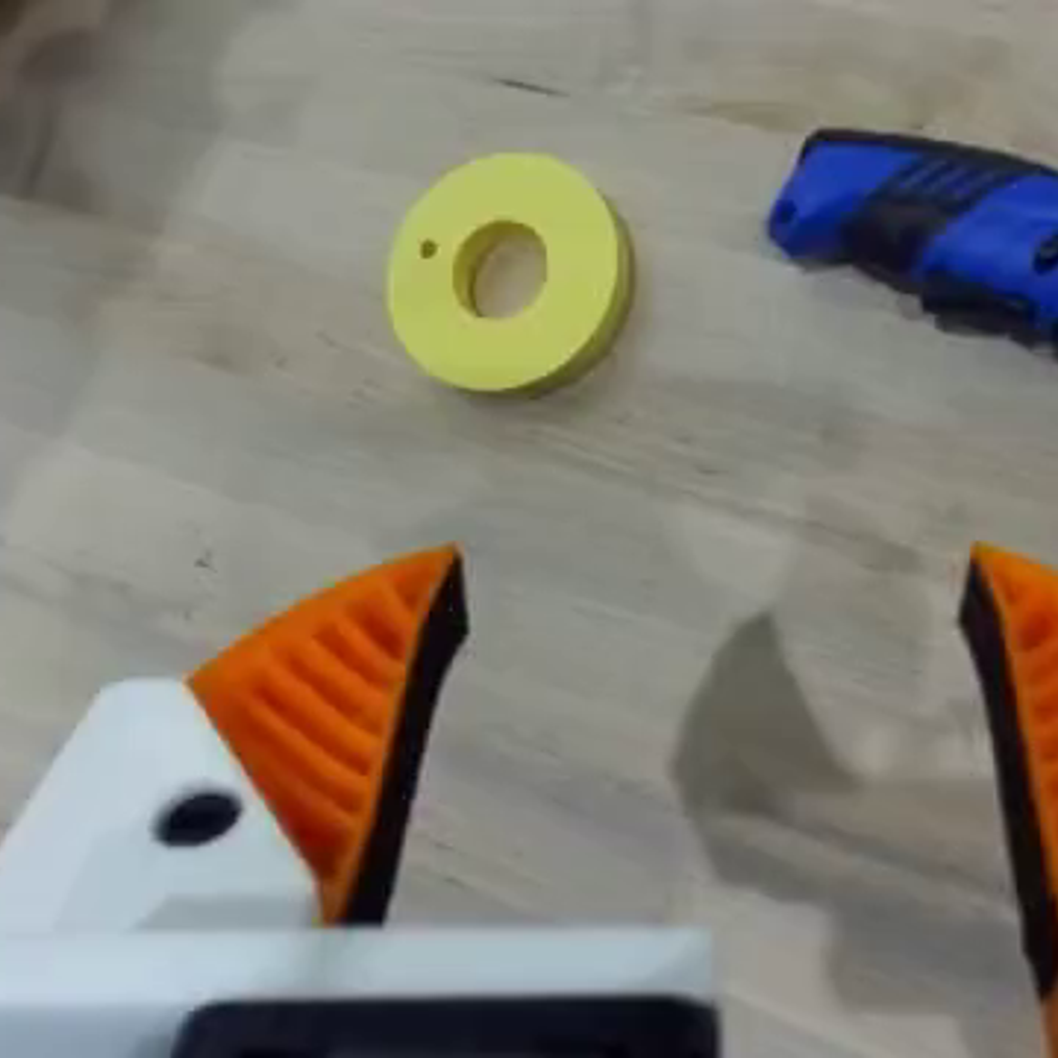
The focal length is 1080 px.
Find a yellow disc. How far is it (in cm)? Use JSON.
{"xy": [492, 354], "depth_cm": 38.0}
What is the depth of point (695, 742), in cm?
35.9
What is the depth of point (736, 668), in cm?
35.9
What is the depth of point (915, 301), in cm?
36.2
